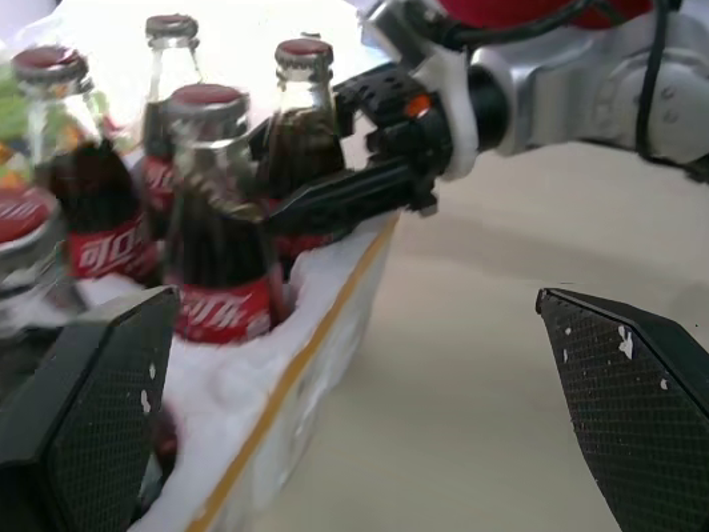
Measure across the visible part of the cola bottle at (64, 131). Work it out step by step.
True size ≈ 10.0 cm
Edges: (31, 48), (120, 272)
Apparent size = √((120 - 31)² + (272 - 48)²) = 241 px
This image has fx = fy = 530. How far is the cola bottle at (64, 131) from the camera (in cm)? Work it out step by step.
Distance from the camera = focal length × true size / apparent size = 530 × 10.0 / 241 = 22.0 cm
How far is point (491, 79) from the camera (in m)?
0.27
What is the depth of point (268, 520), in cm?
24.9
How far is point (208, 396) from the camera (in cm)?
18.6
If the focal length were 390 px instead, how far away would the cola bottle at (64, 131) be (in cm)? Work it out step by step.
Distance from the camera = focal length × true size / apparent size = 390 × 10.0 / 241 = 16.2 cm
